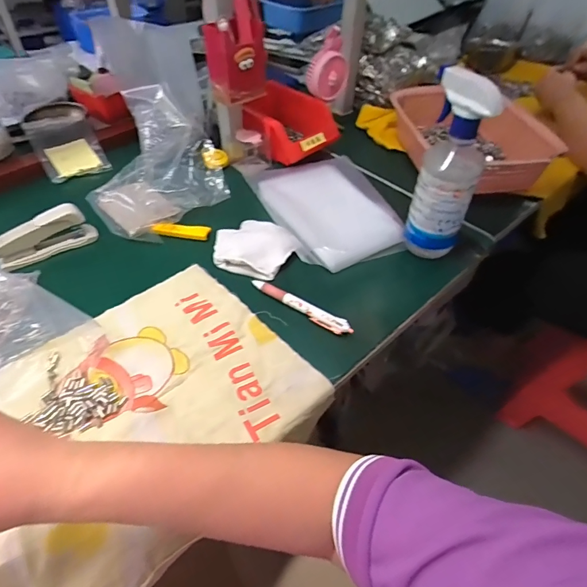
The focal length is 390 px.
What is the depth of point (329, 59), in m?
0.672
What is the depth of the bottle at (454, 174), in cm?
47.6
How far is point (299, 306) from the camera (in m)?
0.473
